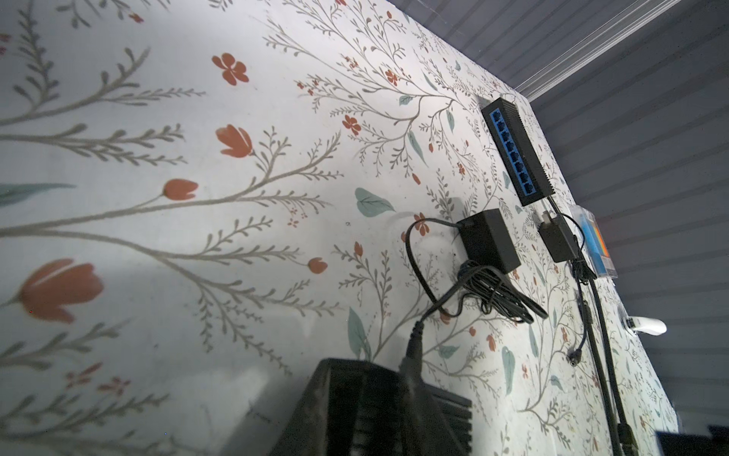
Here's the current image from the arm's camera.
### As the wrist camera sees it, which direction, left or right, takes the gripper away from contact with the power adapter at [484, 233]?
left

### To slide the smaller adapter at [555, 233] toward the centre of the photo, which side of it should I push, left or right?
right

